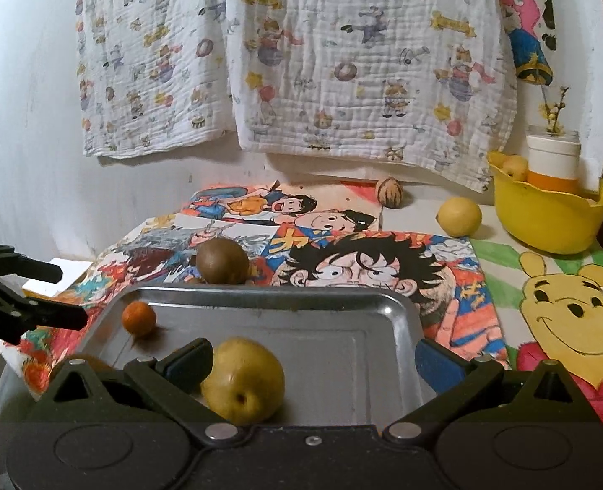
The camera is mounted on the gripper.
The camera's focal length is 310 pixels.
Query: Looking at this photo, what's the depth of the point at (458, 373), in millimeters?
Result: 87 millimeters
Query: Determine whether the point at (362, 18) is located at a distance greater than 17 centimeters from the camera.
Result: yes
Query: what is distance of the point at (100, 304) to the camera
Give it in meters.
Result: 0.331 meters
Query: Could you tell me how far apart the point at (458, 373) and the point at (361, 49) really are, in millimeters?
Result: 491 millimeters
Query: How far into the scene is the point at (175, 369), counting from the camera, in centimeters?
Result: 9.2 centimeters
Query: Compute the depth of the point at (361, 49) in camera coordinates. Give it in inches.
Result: 16.7 inches
